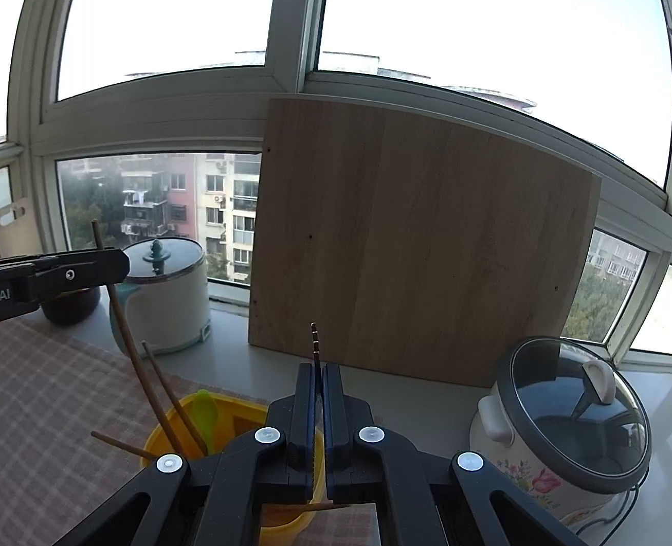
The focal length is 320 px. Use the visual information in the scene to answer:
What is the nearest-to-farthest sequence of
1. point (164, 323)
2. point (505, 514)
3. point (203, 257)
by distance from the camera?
point (505, 514), point (164, 323), point (203, 257)

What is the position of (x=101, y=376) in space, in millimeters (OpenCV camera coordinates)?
(-378, 162, 387)

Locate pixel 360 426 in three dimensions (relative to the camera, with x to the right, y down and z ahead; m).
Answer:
(0.007, 0.044, 0.084)

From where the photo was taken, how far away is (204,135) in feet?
1.518

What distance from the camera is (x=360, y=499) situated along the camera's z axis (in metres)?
0.064

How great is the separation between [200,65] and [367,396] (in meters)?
0.638

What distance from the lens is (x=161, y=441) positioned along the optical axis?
210 mm

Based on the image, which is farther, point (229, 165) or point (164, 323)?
point (229, 165)

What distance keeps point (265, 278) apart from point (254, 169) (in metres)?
0.214

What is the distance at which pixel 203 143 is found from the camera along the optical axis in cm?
49.1

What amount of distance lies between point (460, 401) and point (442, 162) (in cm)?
37.5

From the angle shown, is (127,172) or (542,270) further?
(127,172)

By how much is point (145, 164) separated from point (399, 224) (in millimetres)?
540

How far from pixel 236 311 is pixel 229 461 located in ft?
1.891

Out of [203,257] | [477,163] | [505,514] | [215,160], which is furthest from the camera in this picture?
[215,160]

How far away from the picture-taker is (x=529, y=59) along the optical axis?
15.83 inches

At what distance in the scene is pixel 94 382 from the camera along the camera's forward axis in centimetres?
37.1

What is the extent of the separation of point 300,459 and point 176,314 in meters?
0.451

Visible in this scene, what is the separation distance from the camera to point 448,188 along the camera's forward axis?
419mm

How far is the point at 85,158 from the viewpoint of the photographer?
55.9 centimetres

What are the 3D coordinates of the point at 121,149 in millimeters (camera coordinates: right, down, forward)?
(-434, -263, 506)

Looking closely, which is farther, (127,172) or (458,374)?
(127,172)

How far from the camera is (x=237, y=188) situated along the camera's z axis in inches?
22.60
